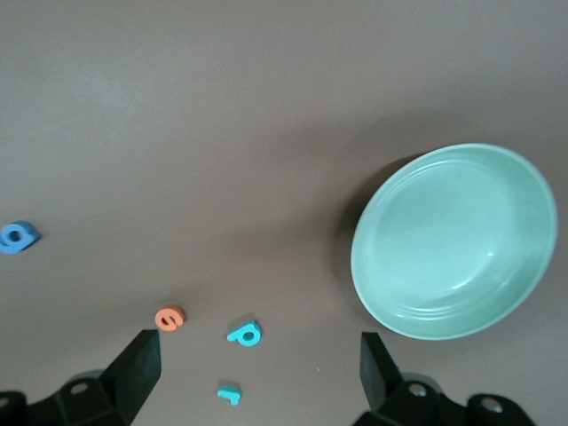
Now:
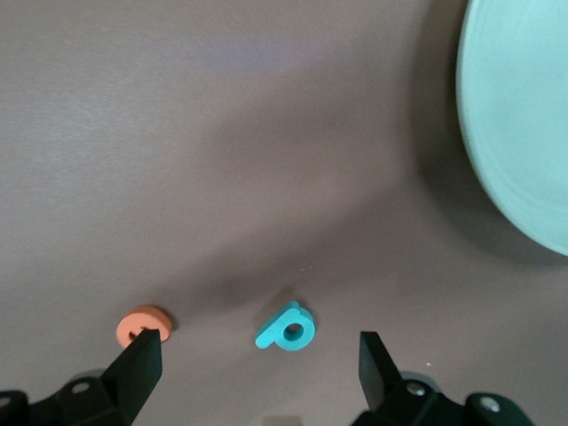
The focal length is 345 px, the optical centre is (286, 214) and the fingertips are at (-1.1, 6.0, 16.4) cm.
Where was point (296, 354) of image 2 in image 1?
[247, 348]
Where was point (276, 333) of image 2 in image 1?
[239, 334]
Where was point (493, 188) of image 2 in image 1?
[356, 285]
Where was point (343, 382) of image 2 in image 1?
[269, 369]
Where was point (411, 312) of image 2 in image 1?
[314, 339]
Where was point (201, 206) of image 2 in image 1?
[216, 261]
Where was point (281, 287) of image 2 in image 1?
[247, 311]
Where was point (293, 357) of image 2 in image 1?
[245, 349]
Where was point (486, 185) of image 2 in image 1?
[356, 286]
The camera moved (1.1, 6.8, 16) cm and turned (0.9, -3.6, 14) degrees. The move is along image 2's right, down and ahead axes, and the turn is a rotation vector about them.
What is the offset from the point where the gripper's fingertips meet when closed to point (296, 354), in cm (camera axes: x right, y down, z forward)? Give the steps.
Same point in image 1: (247, 348)
Lens distortion: small
Without the rotation = (247, 348) rotated by (-0.9, 3.6, -14) degrees = (303, 357)
Shift in x = 303 - 296 = 7 px, too small to triangulate
Depth by eye ≈ 20.5 cm
Right of the camera = (x - centre x) · depth / focal length = (296 - 286) · 20.5 / 345 = 0.6 cm
Down from the camera = (y - centre y) · depth / focal length = (354 - 214) · 20.5 / 345 = 8.3 cm
From the fingertips = (right, down, depth) - fingertips = (0.6, 8.3, 20.5) - (-1.1, 6.0, 16.4) = (1.7, 2.3, 4.1) cm
Between the fingers? no
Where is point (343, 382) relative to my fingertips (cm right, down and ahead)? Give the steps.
Same point in image 1: (269, 369)
Lens distortion: small
Without the rotation = (269, 369) rotated by (-0.9, 3.6, -14) degrees = (329, 373)
Shift in x = 329 - 343 = -14 px
Pixels from centre = 329 - 286 = 43 px
Depth = (focal length · move right - pixels from centre · move ahead) / shift = (345 · 1.1 - 43 · 16) / (-14) = (379.5 - 688) / (-14) = -308.5 / (-14) = 22.0 cm
Right of the camera = (x - centre x) · depth / focal length = (343 - 286) · 22.0 / 345 = 3.6 cm
Down from the camera = (y - centre y) · depth / focal length = (382 - 214) · 22.0 / 345 = 10.7 cm
From the fingertips = (right, down, depth) - fingertips = (3.6, 10.7, 22.0) - (-1.1, 6.0, 16.4) = (4.7, 4.7, 5.6) cm
Between the fingers? no
